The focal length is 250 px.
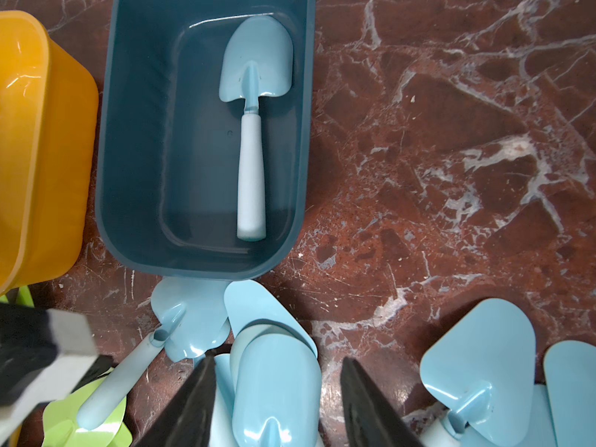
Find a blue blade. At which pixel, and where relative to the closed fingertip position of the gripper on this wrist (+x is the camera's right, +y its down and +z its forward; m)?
(275,383), offset (-0.011, 0.070, 0.106)

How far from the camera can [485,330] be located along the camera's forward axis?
20.3cm

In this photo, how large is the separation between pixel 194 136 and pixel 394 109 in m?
0.191

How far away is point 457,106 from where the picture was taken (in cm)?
22.4

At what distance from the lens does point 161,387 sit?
0.242m

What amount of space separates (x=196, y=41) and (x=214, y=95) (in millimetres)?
59

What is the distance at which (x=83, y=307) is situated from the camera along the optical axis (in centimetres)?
25.6

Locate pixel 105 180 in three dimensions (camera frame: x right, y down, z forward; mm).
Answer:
(-154, -32, 188)

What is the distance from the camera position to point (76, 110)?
0.762 ft

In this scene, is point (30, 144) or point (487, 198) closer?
point (487, 198)

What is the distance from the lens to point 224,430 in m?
0.214

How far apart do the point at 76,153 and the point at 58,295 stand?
15.0 centimetres

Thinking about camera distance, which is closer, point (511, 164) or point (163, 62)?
point (511, 164)

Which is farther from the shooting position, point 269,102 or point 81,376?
point 269,102

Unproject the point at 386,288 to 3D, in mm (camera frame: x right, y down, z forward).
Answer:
(75, 52, 223)

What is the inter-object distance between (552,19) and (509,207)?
145mm

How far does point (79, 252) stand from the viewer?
25.4cm

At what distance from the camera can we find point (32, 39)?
231 millimetres
